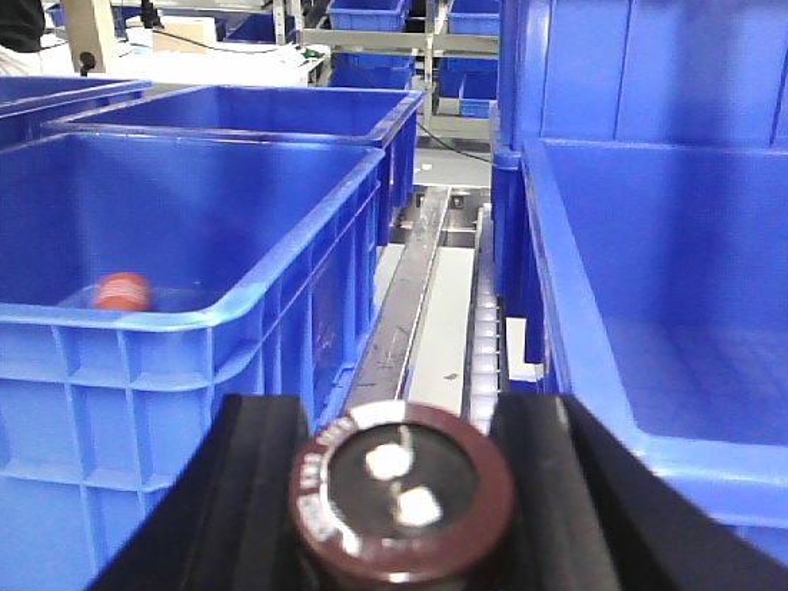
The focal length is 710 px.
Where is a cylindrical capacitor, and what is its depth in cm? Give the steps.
Position in the image: (402, 490)
Endpoints: (291, 510), (511, 510)
Size in the image = 511 - 291 = 220 px
Physical size ≈ 2.6 cm
Distance = focal length · physical size / size in the image = 710 · 2.6 / 220 = 8.4 cm
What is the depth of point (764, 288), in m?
0.608
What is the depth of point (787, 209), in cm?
59.1
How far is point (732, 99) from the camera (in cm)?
59.0
